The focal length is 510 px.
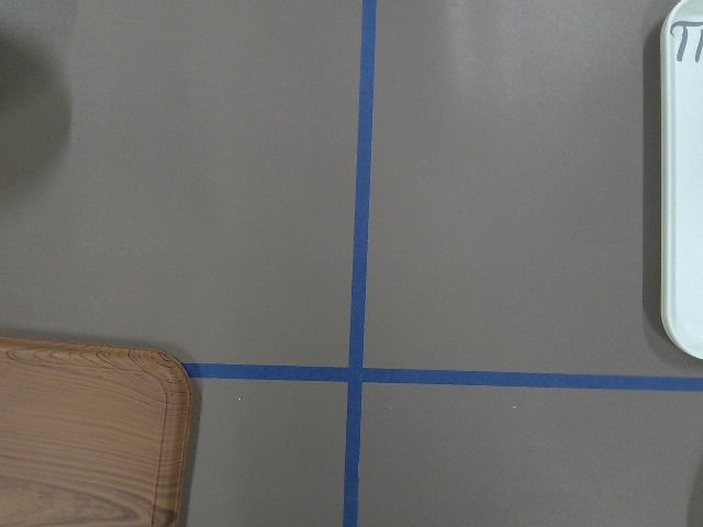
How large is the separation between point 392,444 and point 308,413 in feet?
0.204

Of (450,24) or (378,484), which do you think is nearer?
(378,484)

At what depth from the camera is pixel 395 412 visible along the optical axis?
13.95 inches

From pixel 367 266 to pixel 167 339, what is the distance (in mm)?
145

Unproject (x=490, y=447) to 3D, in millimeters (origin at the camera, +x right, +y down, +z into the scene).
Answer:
(97, 126, 357)

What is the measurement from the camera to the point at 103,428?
0.328 m

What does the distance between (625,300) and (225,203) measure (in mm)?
293

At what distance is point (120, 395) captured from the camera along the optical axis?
33.0cm

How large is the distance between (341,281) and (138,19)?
234 millimetres

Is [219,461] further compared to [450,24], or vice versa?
[450,24]

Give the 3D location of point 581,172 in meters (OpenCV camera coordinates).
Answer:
(0.167, -0.068, 0.372)

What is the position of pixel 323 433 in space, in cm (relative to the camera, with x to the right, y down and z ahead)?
(-2.0, 11.4, 35.0)

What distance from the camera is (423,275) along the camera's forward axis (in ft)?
1.184

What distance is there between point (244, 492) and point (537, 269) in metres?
0.255

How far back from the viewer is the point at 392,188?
1.192 feet

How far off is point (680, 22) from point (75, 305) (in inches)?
19.06

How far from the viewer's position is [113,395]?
12.98 inches

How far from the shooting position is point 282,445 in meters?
0.348

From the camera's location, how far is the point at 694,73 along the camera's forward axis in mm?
381

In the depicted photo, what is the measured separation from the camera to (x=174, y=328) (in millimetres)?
348
